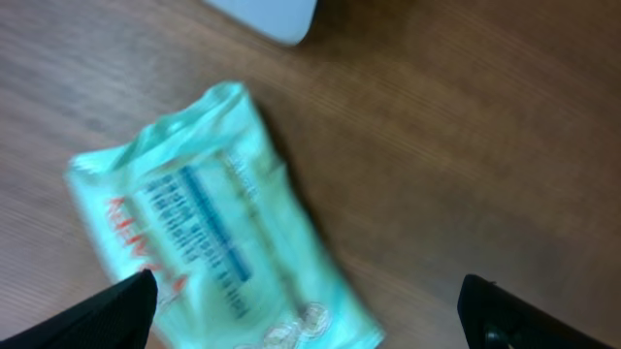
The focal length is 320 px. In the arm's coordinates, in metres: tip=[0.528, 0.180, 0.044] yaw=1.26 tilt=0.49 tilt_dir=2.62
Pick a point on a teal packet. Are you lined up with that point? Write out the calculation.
Teal packet: pixel (188, 205)
Where the gripper would land: (297, 261)
Error right in the picture ≈ -0.041 m
Error up in the picture ≈ 0.024 m
Picture right, in the arm's axes = (cos(yaw), sin(yaw)) = (cos(1.26), sin(1.26)) = (0.306, 0.952)
Picture up, in the arm's axes = (-sin(yaw), cos(yaw)) = (-0.952, 0.306)
Move = error right · picture right + error up · picture up = -0.041 · (0.306, 0.952) + 0.024 · (-0.952, 0.306) = (-0.035, -0.032) m
Goal = tip + move = (0.528, 0.180) + (-0.035, -0.032) = (0.493, 0.148) m
Distance to move = √((-0.035)² + (-0.032)²) = 0.047 m
Lined up (within 0.02 m)? 0.047 ≥ 0.02, so no
